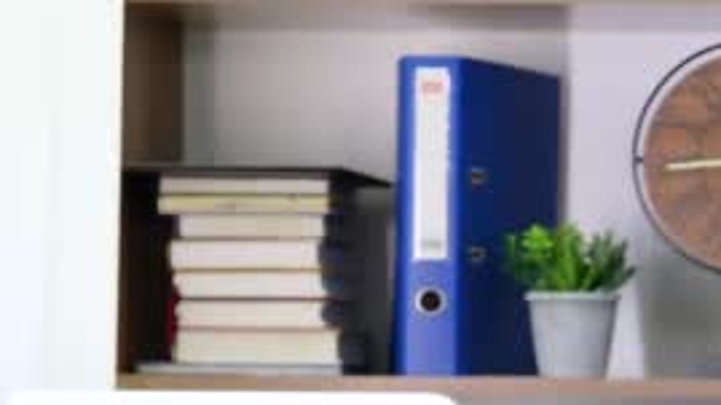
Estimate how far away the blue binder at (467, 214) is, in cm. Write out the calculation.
Edges: (479, 59), (477, 375)
Actual span ≈ 30.1 cm
Span in the image = √((479 − 477)² + (375 − 59)²) = 316 px
Focal length ≈ 3630 px
Depth = focal length × actual span / span in the image = 3630 × 30.1 / 316 = 345.8 cm
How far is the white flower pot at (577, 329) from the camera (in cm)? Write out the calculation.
Edges: (525, 298), (619, 298)
Actual span ≈ 9.0 cm
Span in the image = 619 − 525 = 94 px
Depth = focal length × actual span / span in the image = 3630 × 9.0 / 94 = 347.6 cm
